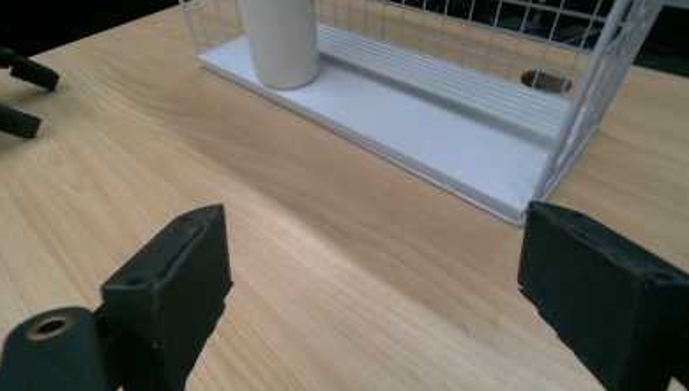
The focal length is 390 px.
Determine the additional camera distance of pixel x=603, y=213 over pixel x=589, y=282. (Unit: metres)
0.20
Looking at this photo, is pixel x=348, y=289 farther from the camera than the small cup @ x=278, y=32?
No
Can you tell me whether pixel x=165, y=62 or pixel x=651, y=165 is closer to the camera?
pixel x=651, y=165
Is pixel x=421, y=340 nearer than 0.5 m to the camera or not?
Yes
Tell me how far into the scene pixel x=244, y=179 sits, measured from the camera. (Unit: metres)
0.31
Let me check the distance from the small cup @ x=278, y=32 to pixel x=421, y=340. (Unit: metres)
0.27
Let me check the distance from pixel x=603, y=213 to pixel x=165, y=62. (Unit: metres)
0.48
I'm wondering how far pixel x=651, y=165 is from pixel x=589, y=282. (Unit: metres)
0.31
